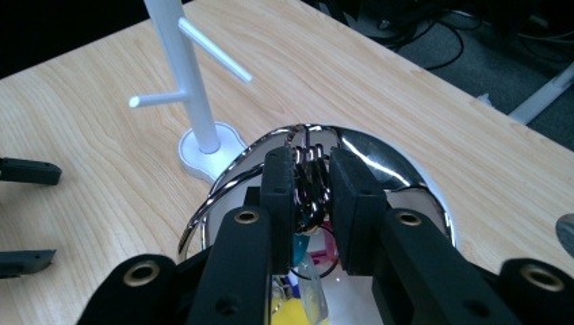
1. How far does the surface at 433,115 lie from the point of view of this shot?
31.4 cm
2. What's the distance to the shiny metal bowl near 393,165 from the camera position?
13.8 cm
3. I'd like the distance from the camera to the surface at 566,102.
122.6 cm
